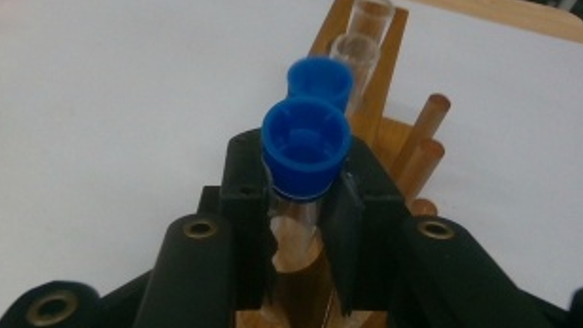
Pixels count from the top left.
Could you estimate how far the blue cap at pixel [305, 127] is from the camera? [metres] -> approx. 0.086 metres
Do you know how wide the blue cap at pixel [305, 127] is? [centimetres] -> approx. 1.7 centimetres
